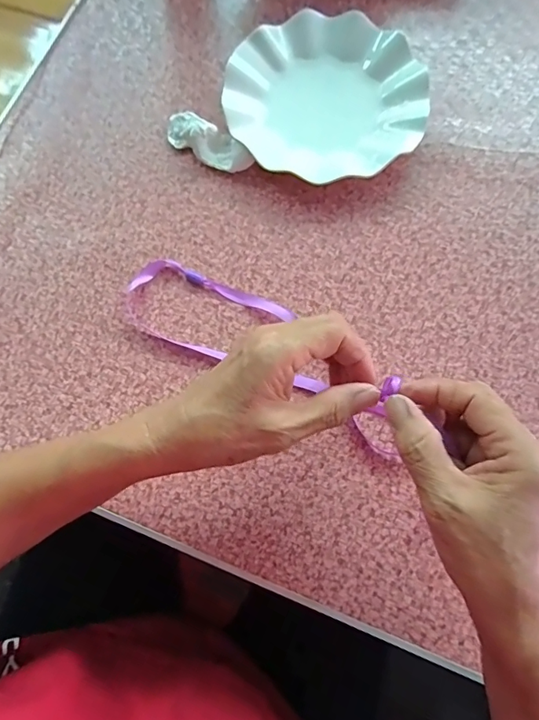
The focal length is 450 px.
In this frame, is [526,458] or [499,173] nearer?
[526,458]

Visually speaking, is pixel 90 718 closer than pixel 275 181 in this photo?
Yes

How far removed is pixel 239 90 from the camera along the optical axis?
1.404 feet

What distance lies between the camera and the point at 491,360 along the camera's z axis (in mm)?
373

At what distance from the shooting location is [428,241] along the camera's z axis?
0.40 meters

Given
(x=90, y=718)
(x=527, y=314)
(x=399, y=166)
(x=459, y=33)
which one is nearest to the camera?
(x=90, y=718)

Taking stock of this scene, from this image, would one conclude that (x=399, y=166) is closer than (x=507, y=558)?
No

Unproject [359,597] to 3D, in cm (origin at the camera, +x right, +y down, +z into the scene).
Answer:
(6.4, 17.0, 32.3)

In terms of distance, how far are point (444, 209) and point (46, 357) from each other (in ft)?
1.21

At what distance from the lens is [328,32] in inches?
17.35

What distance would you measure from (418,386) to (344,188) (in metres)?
0.23

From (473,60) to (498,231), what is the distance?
189 millimetres

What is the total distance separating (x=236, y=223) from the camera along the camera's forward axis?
0.41 m

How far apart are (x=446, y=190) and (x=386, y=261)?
0.09m

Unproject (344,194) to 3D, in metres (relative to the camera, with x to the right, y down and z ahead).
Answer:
(0.068, -0.150, 0.417)

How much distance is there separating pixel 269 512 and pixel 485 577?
0.522ft

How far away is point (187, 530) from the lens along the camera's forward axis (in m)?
0.34

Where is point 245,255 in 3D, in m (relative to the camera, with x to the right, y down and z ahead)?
(-0.022, -0.092, 0.402)

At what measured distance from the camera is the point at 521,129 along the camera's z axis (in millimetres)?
432

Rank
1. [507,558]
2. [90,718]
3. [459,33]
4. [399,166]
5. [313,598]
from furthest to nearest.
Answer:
1. [459,33]
2. [399,166]
3. [313,598]
4. [90,718]
5. [507,558]

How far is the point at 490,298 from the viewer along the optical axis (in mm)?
388

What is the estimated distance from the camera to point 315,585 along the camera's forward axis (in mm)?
325

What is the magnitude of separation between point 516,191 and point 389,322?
0.17m
